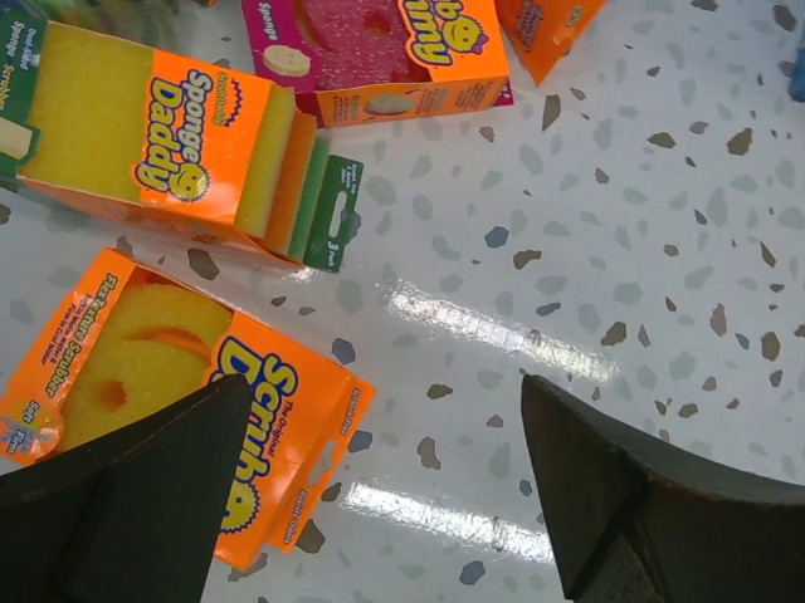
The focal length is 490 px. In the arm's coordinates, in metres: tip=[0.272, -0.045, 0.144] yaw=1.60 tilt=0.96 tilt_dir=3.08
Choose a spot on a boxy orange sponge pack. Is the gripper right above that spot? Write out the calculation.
Boxy orange sponge pack: at (135, 339)
Going straight down, the gripper lands at: (364, 375)
Gap right in the picture ≈ -0.110 m
Gap up in the picture ≈ 0.018 m
Picture right, in the arm's axes = (cos(yaw), sin(yaw)) = (cos(1.60), sin(1.60)) = (-0.029, 1.000)
Picture up, in the arm's axes = (-sin(yaw), cos(yaw)) = (-1.000, -0.029)
Move = gap right * picture right + gap up * picture up = -0.110 * (-0.029, 1.000) + 0.018 * (-1.000, -0.029) = (-0.015, -0.111) m
New position = tip + move = (0.272, -0.045) + (-0.015, -0.111) = (0.257, -0.156) m
Length of the move = sqrt((-0.015)^2 + (-0.111)^2) = 0.112 m
Lined up (within 0.02 m)? 0.112 >= 0.02, so no
